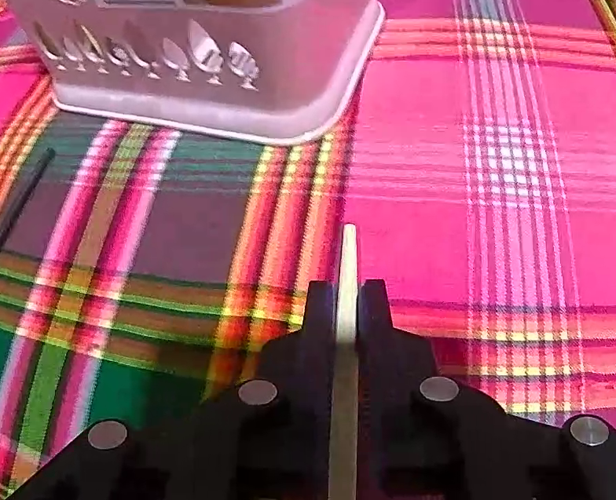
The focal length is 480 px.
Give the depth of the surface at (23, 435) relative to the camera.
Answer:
13.0 centimetres
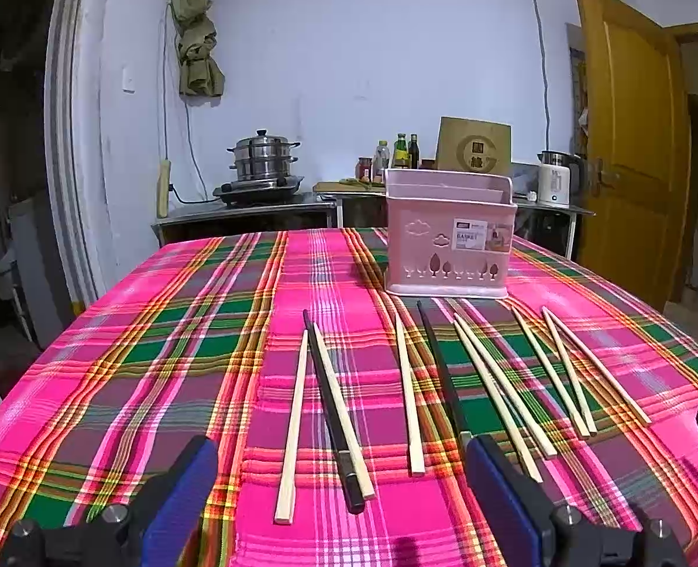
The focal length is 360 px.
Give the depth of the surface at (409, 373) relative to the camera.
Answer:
25.7 centimetres
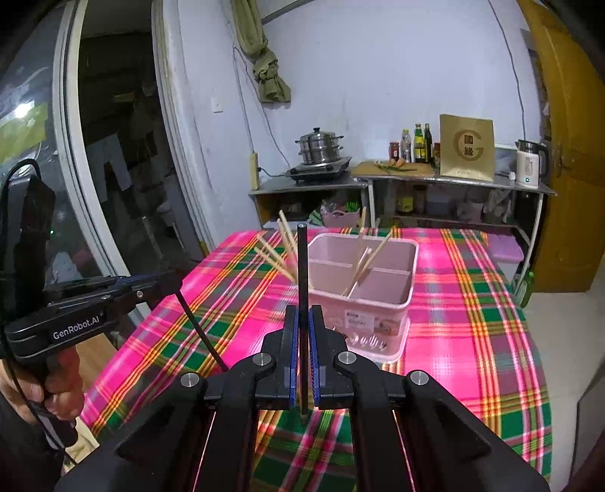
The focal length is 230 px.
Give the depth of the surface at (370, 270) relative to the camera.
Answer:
28.1 centimetres
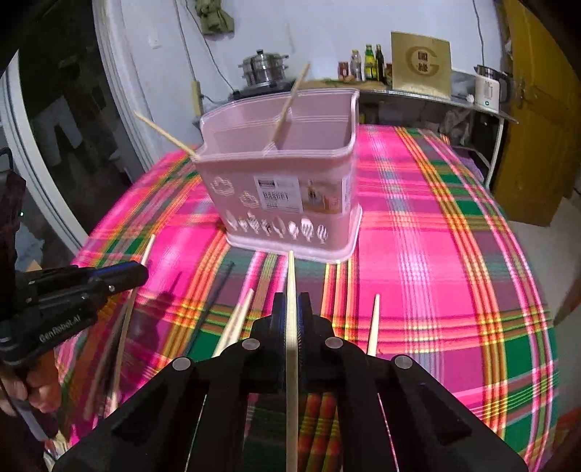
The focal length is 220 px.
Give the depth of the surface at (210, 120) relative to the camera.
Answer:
19.7 centimetres
